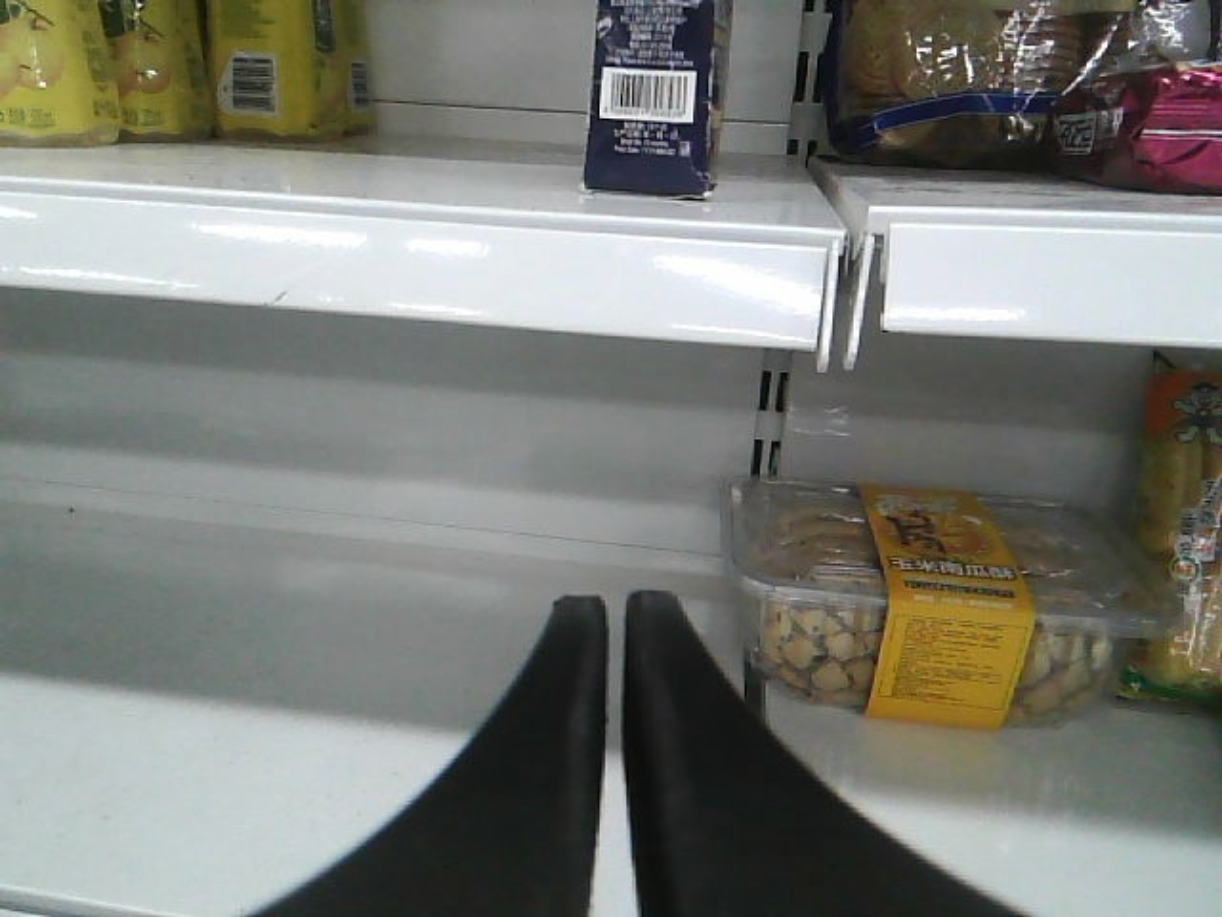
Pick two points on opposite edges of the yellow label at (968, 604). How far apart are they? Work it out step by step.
Actual size ≈ 7.2 cm
Edges: (887, 607), (1031, 603)
Apparent size = √((1031 − 887)² + (607 − 603)²) = 144 px
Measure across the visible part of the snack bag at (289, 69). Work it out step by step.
Actual size ≈ 7.0 cm
Edges: (212, 69), (342, 69)
Apparent size = 342 − 212 = 130 px
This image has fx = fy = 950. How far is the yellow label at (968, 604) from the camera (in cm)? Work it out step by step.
Distance = focal length × actual size ÷ apparent size = 950 × 7.2 ÷ 144 = 47.5 cm
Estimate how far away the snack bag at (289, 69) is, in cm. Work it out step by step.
Distance = focal length × actual size ÷ apparent size = 950 × 7.0 ÷ 130 = 51.2 cm
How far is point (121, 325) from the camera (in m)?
0.695
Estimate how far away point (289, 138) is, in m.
0.496
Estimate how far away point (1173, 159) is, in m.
0.319
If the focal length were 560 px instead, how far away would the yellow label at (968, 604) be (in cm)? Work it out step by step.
Distance = focal length × actual size ÷ apparent size = 560 × 7.2 ÷ 144 = 28.0 cm
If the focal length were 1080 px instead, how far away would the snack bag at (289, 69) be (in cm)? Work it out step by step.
Distance = focal length × actual size ÷ apparent size = 1080 × 7.0 ÷ 130 = 58.2 cm
